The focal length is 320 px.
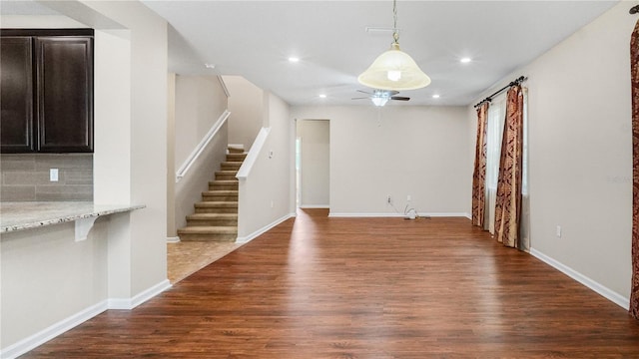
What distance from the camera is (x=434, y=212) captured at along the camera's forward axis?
7699mm

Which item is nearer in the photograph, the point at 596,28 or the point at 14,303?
the point at 14,303

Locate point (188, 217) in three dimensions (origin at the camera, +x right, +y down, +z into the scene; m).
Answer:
(-2.25, 0.66, 5.50)

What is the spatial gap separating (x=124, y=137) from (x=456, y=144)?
704 cm

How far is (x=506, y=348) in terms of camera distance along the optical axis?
6.89ft

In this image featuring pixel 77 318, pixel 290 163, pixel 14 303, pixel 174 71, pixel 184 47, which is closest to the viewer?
pixel 14 303

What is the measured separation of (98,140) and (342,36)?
2582mm

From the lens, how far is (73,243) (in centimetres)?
236

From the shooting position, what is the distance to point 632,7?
8.52 ft

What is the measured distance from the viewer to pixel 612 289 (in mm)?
2857

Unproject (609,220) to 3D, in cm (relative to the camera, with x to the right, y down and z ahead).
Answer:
(264, 38, 293)

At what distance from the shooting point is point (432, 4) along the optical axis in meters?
2.83

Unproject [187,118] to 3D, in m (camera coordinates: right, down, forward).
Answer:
(-2.31, -1.07, 5.61)

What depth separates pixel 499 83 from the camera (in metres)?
5.50

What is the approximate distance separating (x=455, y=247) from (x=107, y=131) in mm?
4530

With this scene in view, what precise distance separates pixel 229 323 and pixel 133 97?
1992mm

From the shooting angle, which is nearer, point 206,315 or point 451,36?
point 206,315

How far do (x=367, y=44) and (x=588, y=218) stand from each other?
116 inches

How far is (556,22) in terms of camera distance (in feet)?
10.4

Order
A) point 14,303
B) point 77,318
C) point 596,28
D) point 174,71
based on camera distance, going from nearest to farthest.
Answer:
point 14,303 → point 77,318 → point 596,28 → point 174,71

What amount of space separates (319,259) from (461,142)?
5.25 metres

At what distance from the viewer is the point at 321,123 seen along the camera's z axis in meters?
9.74

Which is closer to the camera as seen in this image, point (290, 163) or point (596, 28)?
point (596, 28)
